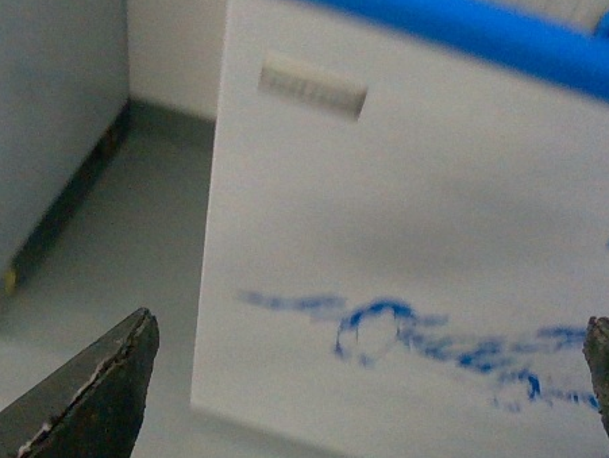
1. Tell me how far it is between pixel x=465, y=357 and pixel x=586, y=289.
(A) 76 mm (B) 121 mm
B
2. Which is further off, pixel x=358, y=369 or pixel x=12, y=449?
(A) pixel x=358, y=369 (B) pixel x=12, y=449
A
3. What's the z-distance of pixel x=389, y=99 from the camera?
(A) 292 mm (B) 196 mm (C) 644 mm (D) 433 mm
A
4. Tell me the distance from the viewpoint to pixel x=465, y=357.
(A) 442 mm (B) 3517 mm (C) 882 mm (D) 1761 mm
A
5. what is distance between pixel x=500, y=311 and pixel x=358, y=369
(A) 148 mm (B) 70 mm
A
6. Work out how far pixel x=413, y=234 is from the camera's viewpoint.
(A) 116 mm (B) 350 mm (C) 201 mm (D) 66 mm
B
